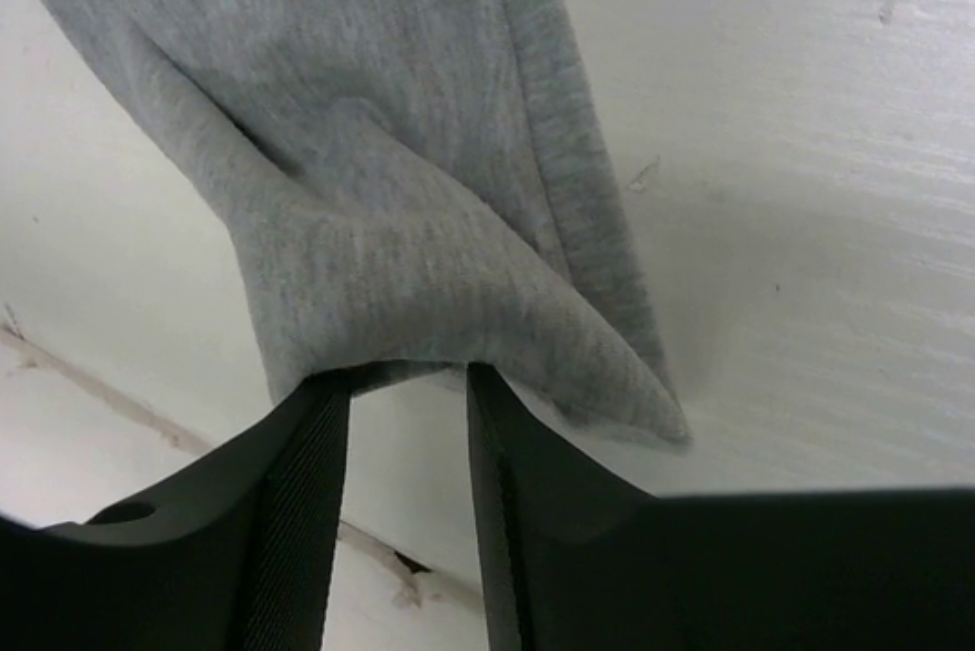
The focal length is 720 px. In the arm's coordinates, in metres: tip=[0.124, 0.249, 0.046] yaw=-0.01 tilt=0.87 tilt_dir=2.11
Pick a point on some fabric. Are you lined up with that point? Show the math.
Fabric: at (323, 17)
Where the gripper would land if lowered vertically: (409, 371)
Gap right in the picture ≈ -0.029 m
Gap up in the picture ≈ 0.076 m
Picture right, in the arm's axes = (cos(yaw), sin(yaw)) = (cos(-0.01), sin(-0.01)) = (1.000, -0.010)
Picture up, in the arm's axes = (-sin(yaw), cos(yaw)) = (0.010, 1.000)
Move = gap right × picture right + gap up × picture up = -0.029 × (1.000, -0.010) + 0.076 × (0.010, 1.000) = (-0.028, 0.076) m
New position = tip + move = (0.124, 0.249) + (-0.028, 0.076) = (0.096, 0.325) m
Distance to move = √((-0.028)² + 0.076²) = 0.081 m
Lined up (within 0.02 m)? 0.081 ≥ 0.02, so no
